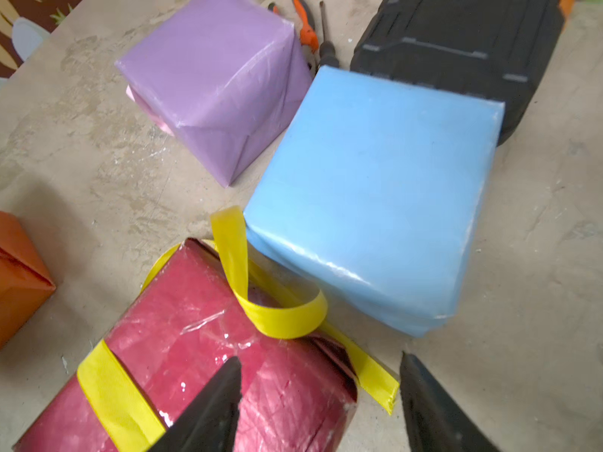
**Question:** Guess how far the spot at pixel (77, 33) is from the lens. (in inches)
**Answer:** 17.8

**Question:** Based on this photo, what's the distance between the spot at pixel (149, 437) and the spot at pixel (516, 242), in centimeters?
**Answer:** 26.4

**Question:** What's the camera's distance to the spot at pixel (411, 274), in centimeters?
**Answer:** 12.6

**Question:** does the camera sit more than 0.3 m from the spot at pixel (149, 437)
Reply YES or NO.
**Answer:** NO

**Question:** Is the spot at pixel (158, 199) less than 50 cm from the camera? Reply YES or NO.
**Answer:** YES

